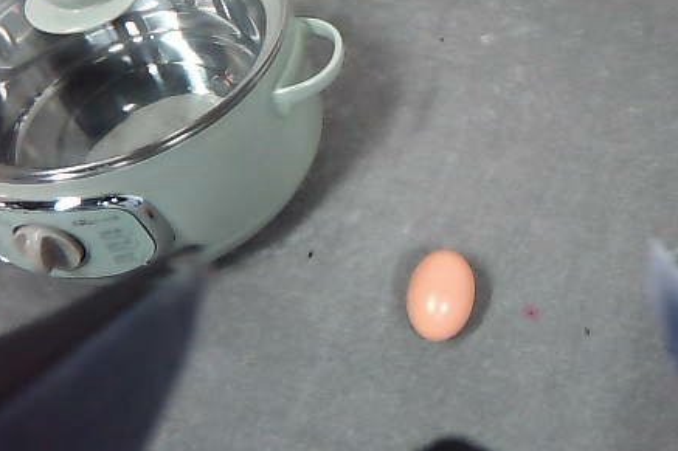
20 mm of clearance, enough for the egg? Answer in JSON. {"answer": false}
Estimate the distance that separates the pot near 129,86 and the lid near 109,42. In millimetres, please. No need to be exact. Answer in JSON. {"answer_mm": 39}
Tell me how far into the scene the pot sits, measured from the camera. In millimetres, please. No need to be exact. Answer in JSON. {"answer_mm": 557}
